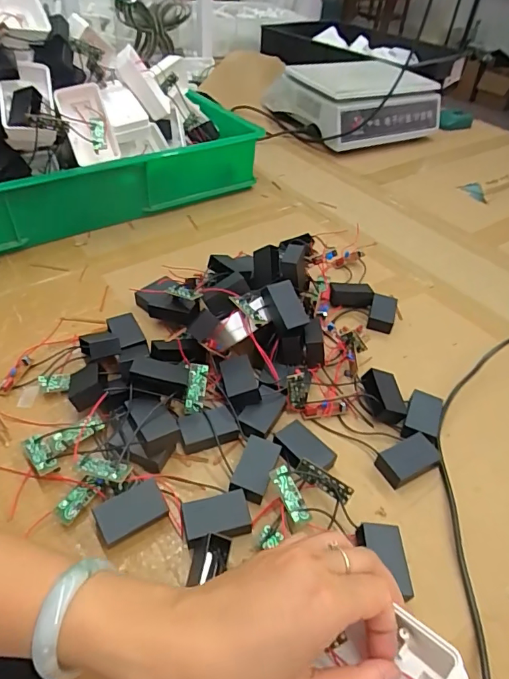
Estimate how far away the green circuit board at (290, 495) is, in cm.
33.9
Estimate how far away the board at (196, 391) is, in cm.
40.6
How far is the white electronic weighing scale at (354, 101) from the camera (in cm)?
96.8
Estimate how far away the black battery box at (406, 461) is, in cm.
38.5
